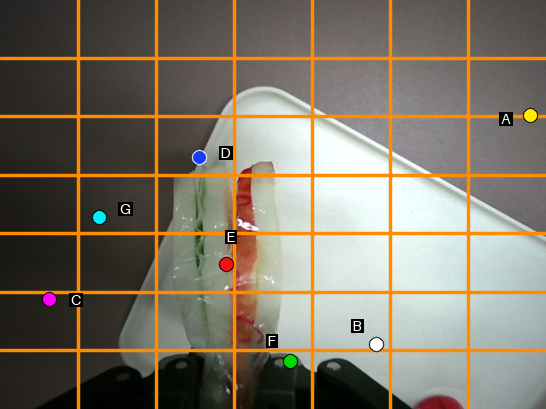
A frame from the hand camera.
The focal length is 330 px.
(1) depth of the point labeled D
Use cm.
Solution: About 26.3 centimeters.
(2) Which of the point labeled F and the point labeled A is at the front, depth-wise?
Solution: Should be the point labeled F.
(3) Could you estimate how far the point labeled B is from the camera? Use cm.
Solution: About 29.8 centimeters.
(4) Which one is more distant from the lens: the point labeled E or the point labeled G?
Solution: The point labeled G is farther.
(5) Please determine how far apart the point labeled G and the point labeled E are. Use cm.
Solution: Straight line: 19.8 centimeters.
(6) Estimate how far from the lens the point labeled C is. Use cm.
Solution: Close to 28.9 centimeters.
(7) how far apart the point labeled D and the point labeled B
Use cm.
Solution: Roughly 22.6 centimeters in a straight line.
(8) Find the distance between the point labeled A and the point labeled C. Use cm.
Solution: Around 42.8 centimeters, point to point.
